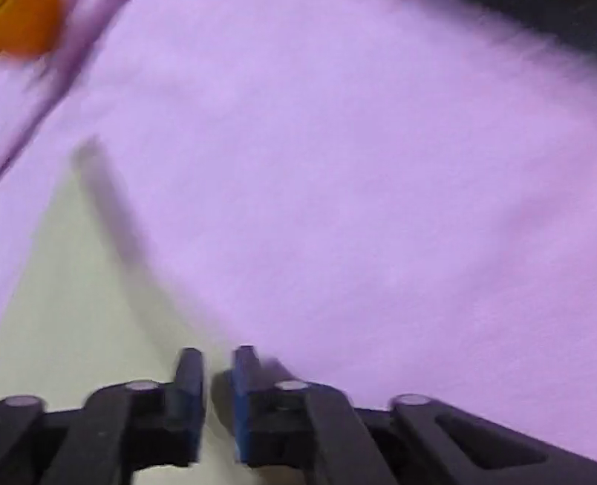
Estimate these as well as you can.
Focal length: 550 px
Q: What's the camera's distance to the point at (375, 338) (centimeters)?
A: The range from the camera to the point at (375, 338) is 14.4 centimeters.
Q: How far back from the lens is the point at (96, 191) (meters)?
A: The distance from the camera to the point at (96, 191) is 0.261 meters.
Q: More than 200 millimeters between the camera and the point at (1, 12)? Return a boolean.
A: true
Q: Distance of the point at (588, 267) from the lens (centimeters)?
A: From the viewpoint of this photo, the point at (588, 267) is 11.0 centimeters away.
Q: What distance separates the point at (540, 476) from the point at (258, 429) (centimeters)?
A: A straight line from the point at (540, 476) to the point at (258, 429) would be 5.0 centimeters long.
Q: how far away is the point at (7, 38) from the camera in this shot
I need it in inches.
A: Measured from the camera, the point at (7, 38) is 11.3 inches away.
